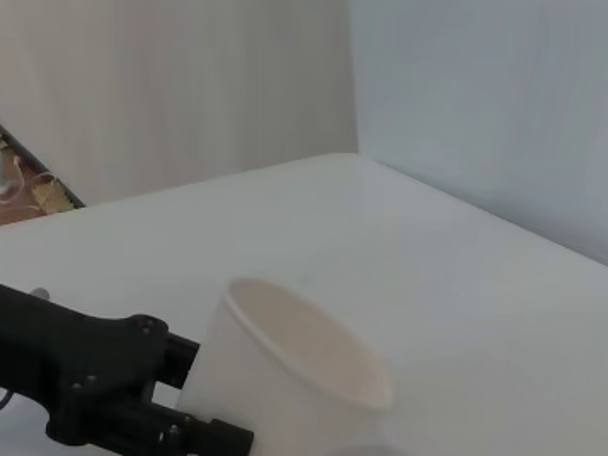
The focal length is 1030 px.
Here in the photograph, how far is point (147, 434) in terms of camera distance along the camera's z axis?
0.39 metres

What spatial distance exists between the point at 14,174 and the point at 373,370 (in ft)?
9.14

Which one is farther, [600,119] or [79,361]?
[600,119]

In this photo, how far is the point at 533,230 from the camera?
2.401 feet

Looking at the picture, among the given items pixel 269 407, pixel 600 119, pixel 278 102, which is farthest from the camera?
pixel 278 102

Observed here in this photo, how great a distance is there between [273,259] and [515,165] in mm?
184

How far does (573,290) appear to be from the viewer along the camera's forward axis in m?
0.64

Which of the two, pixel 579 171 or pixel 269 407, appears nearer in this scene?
pixel 269 407

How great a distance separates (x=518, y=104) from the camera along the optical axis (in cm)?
71.0

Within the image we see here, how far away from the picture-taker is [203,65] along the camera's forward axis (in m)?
1.56

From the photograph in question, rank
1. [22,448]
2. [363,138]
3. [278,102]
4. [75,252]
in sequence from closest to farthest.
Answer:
[22,448]
[75,252]
[363,138]
[278,102]

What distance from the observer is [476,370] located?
0.55 m

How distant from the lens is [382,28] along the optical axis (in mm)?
846

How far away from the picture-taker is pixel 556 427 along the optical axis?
0.49 m

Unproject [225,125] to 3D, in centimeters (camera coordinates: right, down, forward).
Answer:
(-11.7, -15.3, 153.4)

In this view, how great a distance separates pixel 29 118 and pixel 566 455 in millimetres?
2328

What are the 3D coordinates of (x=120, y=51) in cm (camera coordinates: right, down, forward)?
(-33.8, -32.4, 190.2)

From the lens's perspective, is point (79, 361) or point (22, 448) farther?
point (22, 448)

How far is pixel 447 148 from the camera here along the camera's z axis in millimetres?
802

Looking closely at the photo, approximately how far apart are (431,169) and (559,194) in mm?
155

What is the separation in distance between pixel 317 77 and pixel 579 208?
610mm

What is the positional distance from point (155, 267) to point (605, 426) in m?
0.34

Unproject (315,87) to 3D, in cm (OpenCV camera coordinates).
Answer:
(1.4, -17.0, 125.1)
